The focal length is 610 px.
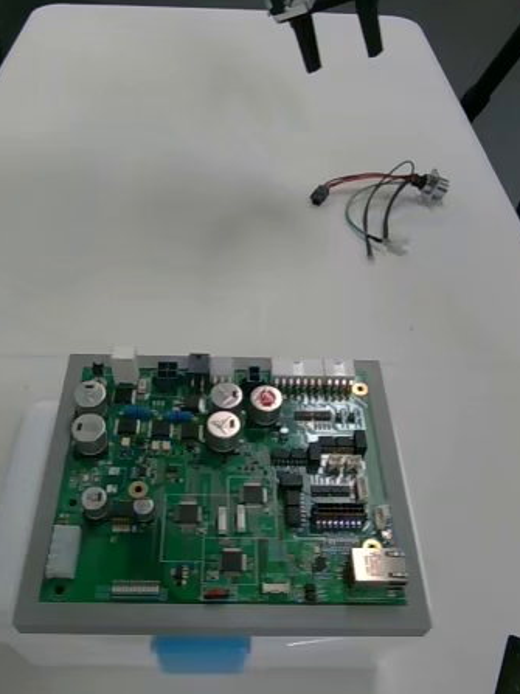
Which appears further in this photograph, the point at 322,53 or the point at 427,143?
the point at 322,53

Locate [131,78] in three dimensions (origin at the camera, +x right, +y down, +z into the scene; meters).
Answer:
(-0.200, -0.417, 0.943)

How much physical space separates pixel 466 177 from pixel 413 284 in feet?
0.794

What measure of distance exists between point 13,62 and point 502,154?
195.6 centimetres

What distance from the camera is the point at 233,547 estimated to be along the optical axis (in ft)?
0.976

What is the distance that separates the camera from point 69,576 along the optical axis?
10.97 inches

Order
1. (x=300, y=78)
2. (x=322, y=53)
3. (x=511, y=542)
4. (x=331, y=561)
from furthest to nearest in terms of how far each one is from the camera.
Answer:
(x=322, y=53)
(x=300, y=78)
(x=511, y=542)
(x=331, y=561)

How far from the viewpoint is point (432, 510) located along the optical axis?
1.566 feet

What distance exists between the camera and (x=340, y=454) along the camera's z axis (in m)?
0.335

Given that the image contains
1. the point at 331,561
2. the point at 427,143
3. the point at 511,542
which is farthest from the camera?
the point at 427,143

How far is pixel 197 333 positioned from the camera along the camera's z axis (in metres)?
0.588

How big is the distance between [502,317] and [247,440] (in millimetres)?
397

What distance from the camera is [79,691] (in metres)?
0.375

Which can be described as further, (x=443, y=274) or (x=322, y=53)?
(x=322, y=53)

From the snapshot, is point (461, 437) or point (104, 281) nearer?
point (461, 437)

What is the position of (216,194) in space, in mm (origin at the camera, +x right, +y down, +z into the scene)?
(-53, -185, 747)

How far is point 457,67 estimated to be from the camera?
281.6 centimetres

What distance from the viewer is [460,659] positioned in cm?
40.5

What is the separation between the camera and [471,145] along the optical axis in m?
0.867

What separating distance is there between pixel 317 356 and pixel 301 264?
0.134 metres

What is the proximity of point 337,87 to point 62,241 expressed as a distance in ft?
1.746

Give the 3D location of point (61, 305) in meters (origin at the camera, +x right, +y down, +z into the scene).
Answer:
(-0.198, -0.042, 0.602)

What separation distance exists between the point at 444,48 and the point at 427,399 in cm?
289.3
